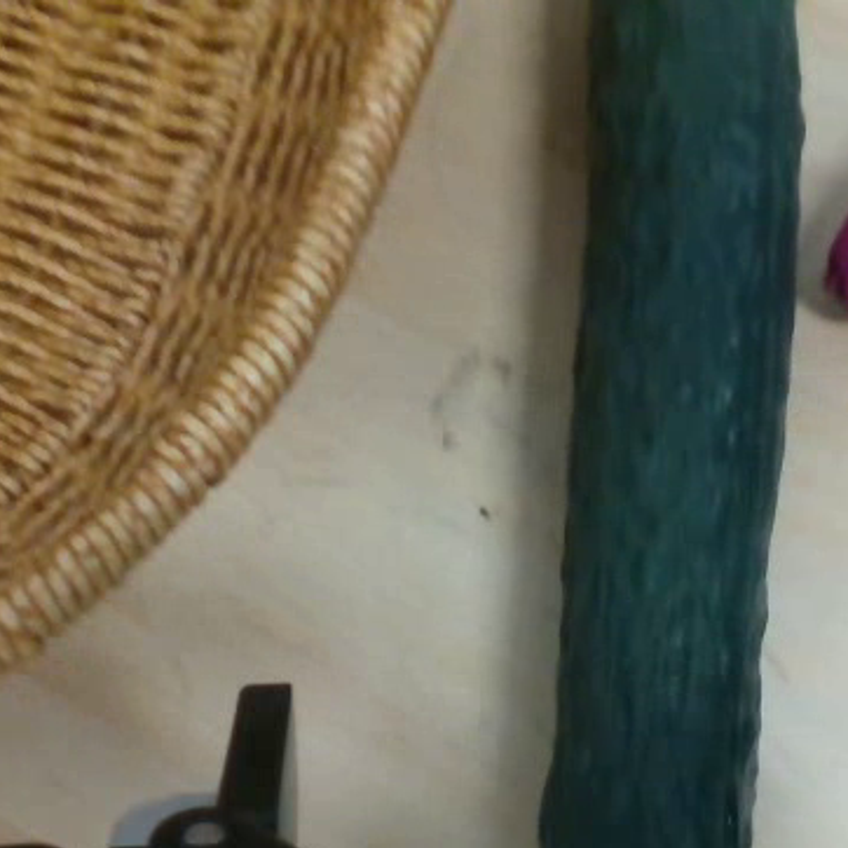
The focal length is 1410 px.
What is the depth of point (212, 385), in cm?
20.1
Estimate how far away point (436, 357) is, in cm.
28.2
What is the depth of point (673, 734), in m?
0.23
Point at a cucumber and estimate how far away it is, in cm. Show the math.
Position in the image: (699, 130)
Edges: (570, 468), (775, 481)
Size in the image = sqrt((775 - 570)^2 + (481 - 468)^2) = 205 px
True size: about 3.5 cm
Depth = focal length * true size / size in the image = 1410 * 3.5 / 205 = 24.1 cm
